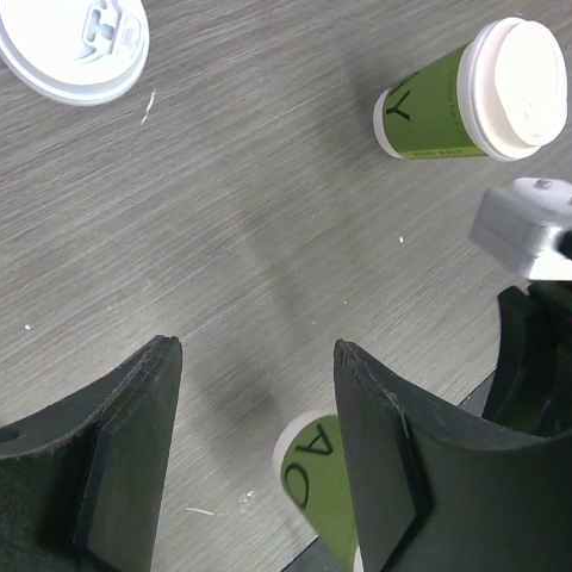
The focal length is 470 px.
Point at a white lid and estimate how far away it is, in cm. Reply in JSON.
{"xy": [78, 50], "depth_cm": 26.8}
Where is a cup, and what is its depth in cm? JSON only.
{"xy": [491, 100], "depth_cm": 28.6}
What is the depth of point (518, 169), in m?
0.49
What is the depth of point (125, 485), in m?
0.09
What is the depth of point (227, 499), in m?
0.36
